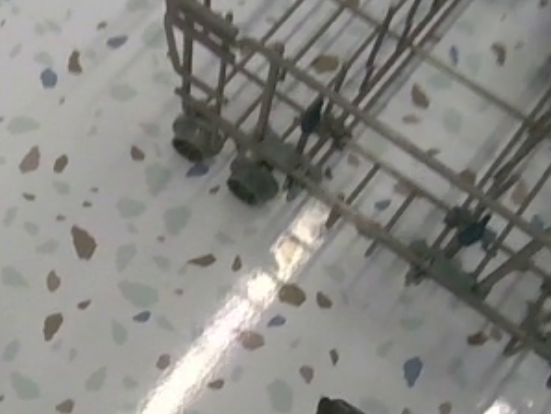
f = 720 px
How far off is point (69, 50) from whoever took this picture? Reply in plain English.
Estimated at 20.4 inches.
Give me the range from the camera to point (465, 187). Reply in plain English.
13.6 inches, roughly.
How far does point (470, 292) lie from the point of view of this shot? Reply in plain English.
Depth: 15.6 inches.
How far away from the viewer does point (50, 287) sit? Reply in plain English.
I'd estimate 17.5 inches.
Need depth of point (291, 139) from the camera. Reply in plain English.
20.1 inches from the camera.
